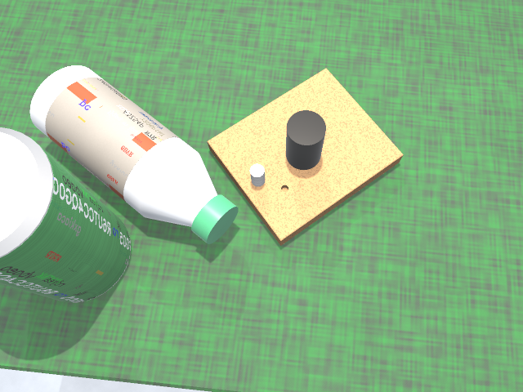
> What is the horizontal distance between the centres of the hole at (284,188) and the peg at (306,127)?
3.0 cm
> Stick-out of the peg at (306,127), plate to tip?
3.9 cm
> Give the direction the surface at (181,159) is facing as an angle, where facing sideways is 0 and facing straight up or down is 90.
52 deg
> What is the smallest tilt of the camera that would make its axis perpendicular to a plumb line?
70 deg
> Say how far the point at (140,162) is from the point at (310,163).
11.1 cm
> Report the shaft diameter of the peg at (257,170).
1.0 cm
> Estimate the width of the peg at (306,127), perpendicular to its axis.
2.5 cm
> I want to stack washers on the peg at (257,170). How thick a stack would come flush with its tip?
1.7 cm
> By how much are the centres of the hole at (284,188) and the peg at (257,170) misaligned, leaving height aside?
1.9 cm
